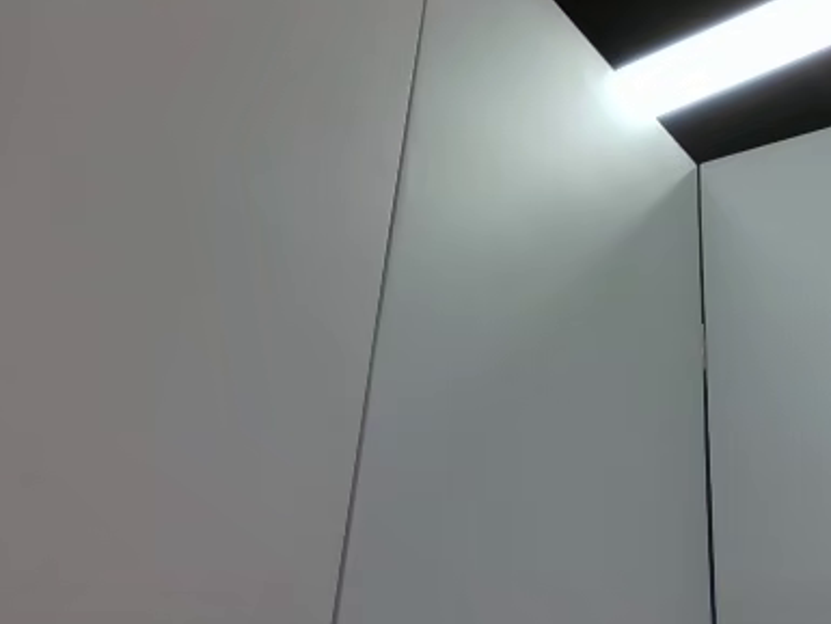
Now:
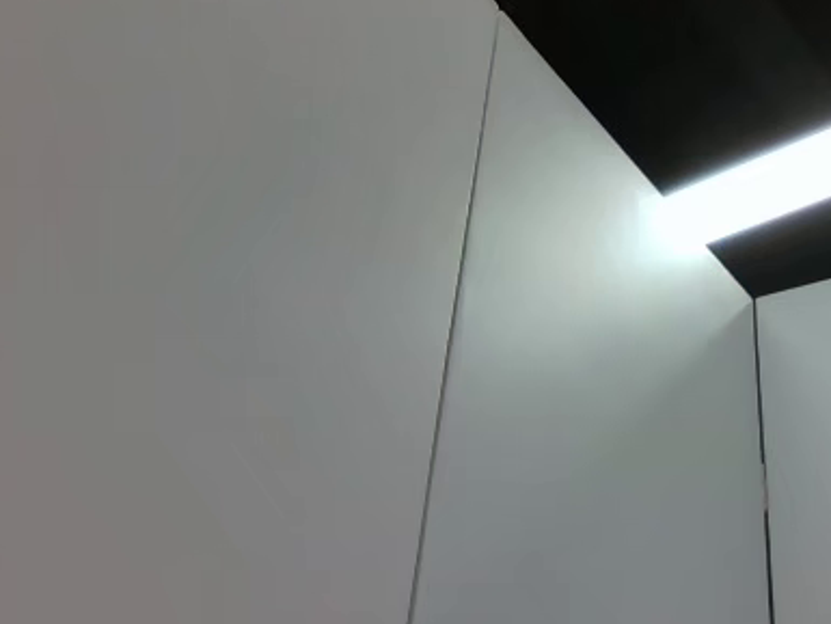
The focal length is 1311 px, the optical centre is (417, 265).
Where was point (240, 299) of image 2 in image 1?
[184, 172]
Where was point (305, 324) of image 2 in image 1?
[249, 197]
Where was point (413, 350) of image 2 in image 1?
[358, 221]
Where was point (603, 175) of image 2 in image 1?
[552, 49]
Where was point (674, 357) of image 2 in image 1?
[618, 224]
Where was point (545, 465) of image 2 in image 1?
[489, 329]
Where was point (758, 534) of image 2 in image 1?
[698, 392]
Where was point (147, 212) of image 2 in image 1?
[88, 87]
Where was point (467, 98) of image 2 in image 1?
out of view
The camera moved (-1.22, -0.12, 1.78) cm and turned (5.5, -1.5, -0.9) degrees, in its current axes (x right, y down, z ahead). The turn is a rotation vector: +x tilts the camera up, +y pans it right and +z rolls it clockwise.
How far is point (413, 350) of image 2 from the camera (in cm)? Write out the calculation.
Same point in image 1: (358, 221)
Lens distortion: small
Without the rotation = (358, 221) rotated by (-5.5, 1.5, 0.9) degrees = (392, 346)
Parallax in x = 392 - 413 = -21 px
Pixels from centre = 392 - 417 = -25 px
Depth = (focal length * move right - pixels from centre * move ahead) / parallax = (1311 * (-1.22) - (-25) * 1.78) / (-21) = (-1599.42 - (-44.5)) / (-21) = -1554.92 / (-21) = 74.0 cm
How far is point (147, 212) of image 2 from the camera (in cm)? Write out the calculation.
Same point in image 1: (88, 87)
Lens distortion: small
Without the rotation = (88, 87) rotated by (-5.5, 1.5, 0.9) degrees = (129, 210)
Parallax in x = 129 - 147 = -18 px
Pixels from centre = 129 - 417 = -288 px
Depth = (focal length * move right - pixels from centre * move ahead) / parallax = (1311 * (-1.22) - (-288) * 1.78) / (-18) = (-1599.42 - (-512.64)) / (-18) = -1086.78 / (-18) = 60.4 cm
